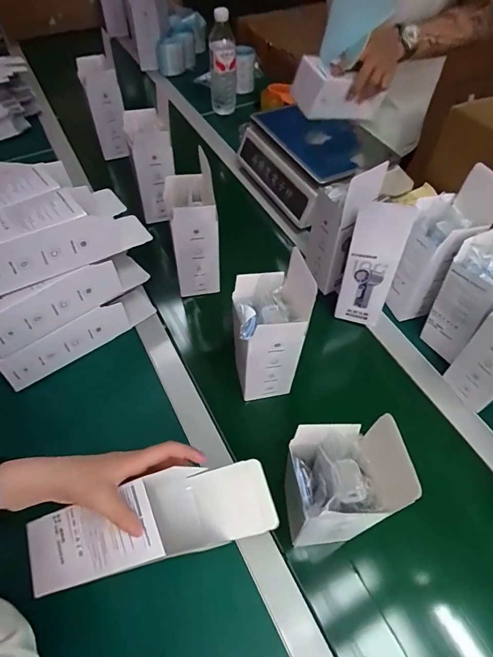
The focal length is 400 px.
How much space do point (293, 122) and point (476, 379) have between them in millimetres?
624

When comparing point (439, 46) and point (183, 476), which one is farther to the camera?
point (439, 46)

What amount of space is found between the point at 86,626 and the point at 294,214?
2.404 ft

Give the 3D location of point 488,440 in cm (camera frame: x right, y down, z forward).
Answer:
(34.9, 16.1, 58.1)

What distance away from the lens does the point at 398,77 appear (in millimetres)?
815

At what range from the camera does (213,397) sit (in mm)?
899

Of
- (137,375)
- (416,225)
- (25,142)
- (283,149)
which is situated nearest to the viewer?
(416,225)

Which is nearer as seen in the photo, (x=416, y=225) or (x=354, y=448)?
(x=354, y=448)

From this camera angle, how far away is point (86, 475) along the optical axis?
0.369m

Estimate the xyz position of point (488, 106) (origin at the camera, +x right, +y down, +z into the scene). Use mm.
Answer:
(538, -494, 897)

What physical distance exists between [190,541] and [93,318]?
1.182 ft

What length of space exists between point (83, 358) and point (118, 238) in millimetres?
206

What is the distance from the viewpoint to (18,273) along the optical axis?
0.517m

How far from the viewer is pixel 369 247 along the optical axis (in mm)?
552

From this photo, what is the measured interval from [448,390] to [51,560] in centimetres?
57.7

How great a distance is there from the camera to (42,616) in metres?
0.494

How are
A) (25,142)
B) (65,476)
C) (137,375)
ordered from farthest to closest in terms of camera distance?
1. (25,142)
2. (137,375)
3. (65,476)

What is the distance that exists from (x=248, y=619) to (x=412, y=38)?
95.3cm

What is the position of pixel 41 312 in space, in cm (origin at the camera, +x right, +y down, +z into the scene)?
(-28.3, -2.2, 55.6)

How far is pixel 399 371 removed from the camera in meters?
0.734

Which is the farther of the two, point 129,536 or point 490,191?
point 490,191

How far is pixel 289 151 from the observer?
88.7 centimetres

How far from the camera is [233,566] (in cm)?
52.2
